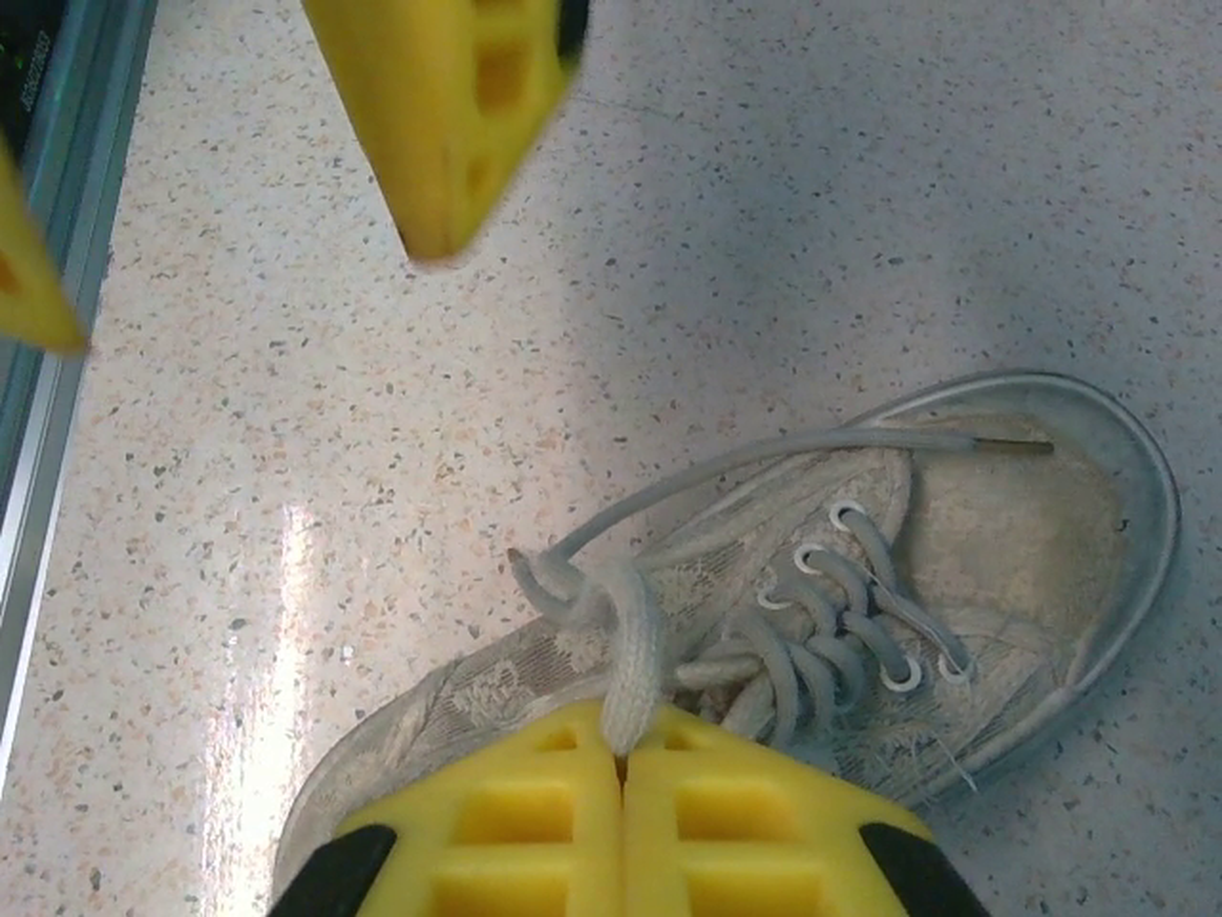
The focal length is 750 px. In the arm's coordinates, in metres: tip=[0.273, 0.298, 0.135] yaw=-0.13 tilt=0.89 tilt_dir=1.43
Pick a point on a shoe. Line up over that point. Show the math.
Shoe: pixel (892, 610)
Going straight down, the gripper lands at: (619, 778)
Error right in the picture ≈ 0.062 m
Error up in the picture ≈ 0.033 m
Picture right, in the arm's axes = (cos(yaw), sin(yaw)) = (cos(-0.13), sin(-0.13)) = (0.992, -0.130)
Picture up, in the arm's axes = (-sin(yaw), cos(yaw)) = (0.130, 0.992)
Move = error right · picture right + error up · picture up = 0.062 · (0.992, -0.130) + 0.033 · (0.130, 0.992) = (0.066, 0.025) m
New position = tip + move = (0.273, 0.298) + (0.066, 0.025) = (0.339, 0.323) m
Length of the move = √(0.066² + 0.025²) = 0.071 m
Lined up already (within 0.02 m)? 0.071 ≥ 0.02, so no
